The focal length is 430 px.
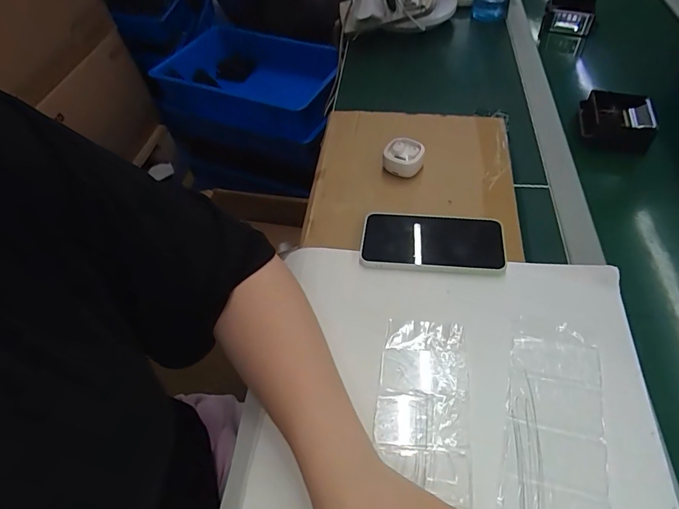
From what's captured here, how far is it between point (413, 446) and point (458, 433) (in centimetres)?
3.9

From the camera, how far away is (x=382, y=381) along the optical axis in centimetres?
39.4

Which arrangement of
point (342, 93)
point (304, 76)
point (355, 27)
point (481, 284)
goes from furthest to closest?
point (304, 76) → point (342, 93) → point (355, 27) → point (481, 284)

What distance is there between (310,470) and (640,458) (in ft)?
0.889

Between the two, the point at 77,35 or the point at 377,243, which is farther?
the point at 77,35

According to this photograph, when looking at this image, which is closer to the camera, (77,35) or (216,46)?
(216,46)

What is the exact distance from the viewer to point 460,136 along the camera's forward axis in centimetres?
60.3

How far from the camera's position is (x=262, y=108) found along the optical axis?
3.335 ft

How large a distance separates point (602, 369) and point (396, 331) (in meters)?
0.197

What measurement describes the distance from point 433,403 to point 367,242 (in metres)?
0.187

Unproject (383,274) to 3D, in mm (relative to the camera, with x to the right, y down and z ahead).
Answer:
(49, 21, 467)

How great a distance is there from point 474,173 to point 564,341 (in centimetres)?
25.1

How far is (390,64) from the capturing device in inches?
33.29

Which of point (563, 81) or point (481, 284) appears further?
point (563, 81)

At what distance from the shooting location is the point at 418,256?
463mm

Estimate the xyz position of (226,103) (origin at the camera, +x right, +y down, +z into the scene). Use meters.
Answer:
(-0.262, -0.356, 1.057)

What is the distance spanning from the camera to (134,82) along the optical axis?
1817 millimetres

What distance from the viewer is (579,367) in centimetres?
38.6

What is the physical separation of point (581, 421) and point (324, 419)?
0.738 ft

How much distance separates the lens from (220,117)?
109.8cm

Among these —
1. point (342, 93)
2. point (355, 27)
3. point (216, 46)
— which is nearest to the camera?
point (355, 27)

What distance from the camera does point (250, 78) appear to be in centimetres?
124.4

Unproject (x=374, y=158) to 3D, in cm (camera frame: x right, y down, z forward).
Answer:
(4.9, -13.2, 59.4)
